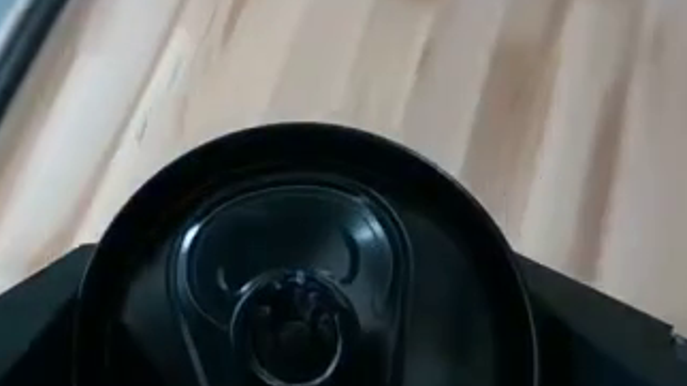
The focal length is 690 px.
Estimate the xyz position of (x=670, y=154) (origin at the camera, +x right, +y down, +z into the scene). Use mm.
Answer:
(195, -24, 450)

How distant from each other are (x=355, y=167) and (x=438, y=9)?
1.417ft

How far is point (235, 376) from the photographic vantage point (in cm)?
7.7

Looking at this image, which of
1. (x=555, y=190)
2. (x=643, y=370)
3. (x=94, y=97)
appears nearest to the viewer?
(x=643, y=370)

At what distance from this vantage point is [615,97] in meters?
0.466

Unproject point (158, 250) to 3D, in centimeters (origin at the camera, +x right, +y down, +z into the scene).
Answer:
(-2.3, 0.7, 8.4)

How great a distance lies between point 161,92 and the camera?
0.484 meters

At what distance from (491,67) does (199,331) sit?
428mm

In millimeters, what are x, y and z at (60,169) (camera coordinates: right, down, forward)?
(-199, -16, 463)

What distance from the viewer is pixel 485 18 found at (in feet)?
1.623

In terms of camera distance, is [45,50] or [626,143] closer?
[626,143]

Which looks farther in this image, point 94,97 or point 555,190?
point 94,97

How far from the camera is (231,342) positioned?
78mm

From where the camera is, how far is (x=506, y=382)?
0.284 ft

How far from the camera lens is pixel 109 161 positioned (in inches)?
18.26

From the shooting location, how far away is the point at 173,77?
0.488m

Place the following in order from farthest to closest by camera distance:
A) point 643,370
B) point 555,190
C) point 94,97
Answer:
point 94,97 → point 555,190 → point 643,370

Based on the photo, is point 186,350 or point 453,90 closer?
point 186,350

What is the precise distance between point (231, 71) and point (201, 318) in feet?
1.396

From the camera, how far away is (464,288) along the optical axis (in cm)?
8.8

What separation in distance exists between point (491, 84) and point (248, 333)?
420 millimetres

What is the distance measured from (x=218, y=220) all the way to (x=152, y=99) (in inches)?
16.59

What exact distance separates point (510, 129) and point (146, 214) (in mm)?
399
